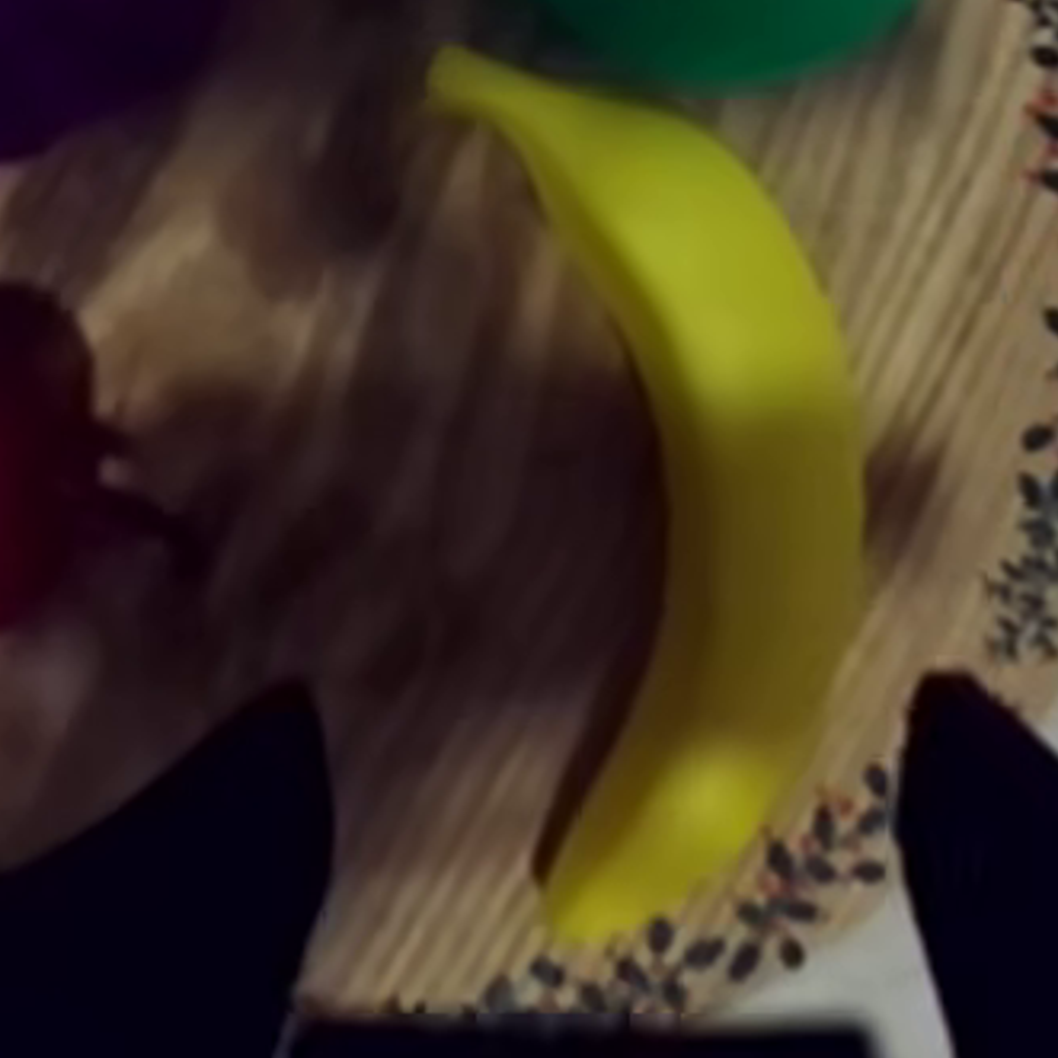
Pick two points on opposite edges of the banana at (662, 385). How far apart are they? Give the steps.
Physical size ≈ 12.2 cm
Edge pixels: (622, 99), (730, 861)
Apparent size = √((730 - 622)² + (861 - 99)²) = 770 px
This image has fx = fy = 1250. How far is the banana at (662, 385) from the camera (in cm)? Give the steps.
Depth = focal length · physical size / apparent size = 1250 · 12.2 / 770 = 19.8 cm
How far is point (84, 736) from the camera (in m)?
0.192
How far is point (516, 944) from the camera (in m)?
0.216
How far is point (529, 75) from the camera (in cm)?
19.9
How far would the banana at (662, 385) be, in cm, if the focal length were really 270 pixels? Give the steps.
Depth = focal length · physical size / apparent size = 270 · 12.2 / 770 = 4.3 cm
